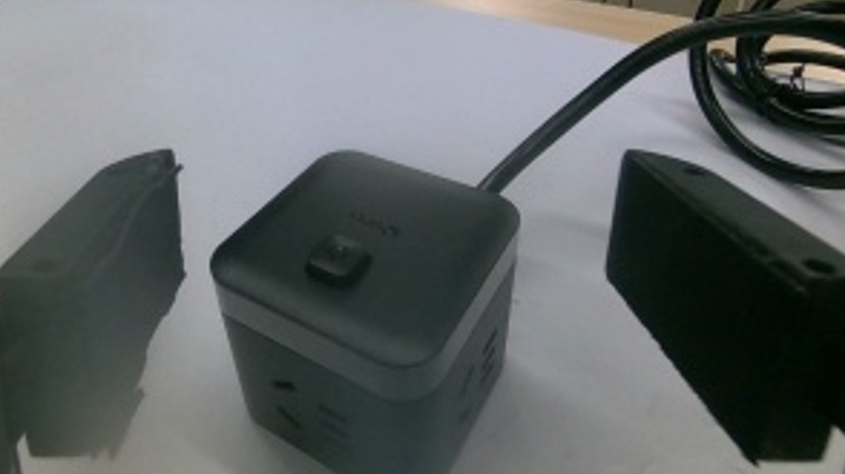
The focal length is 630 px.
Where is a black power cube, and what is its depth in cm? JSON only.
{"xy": [372, 291], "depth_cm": 13.3}
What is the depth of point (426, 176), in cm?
16.5
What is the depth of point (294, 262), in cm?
14.3
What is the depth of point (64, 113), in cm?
33.0
